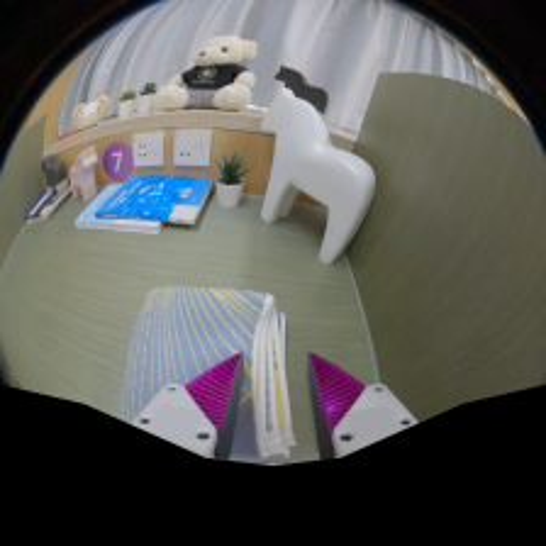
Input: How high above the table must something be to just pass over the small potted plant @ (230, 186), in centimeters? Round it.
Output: 10cm.
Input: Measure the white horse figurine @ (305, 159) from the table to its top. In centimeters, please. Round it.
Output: 24cm.
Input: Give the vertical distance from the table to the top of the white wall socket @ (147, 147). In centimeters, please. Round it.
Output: 14cm.
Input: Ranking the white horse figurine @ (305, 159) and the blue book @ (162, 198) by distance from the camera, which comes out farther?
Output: The blue book.
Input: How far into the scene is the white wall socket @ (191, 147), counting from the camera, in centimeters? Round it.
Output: 39cm.
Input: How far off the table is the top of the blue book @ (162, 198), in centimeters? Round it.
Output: 3cm.
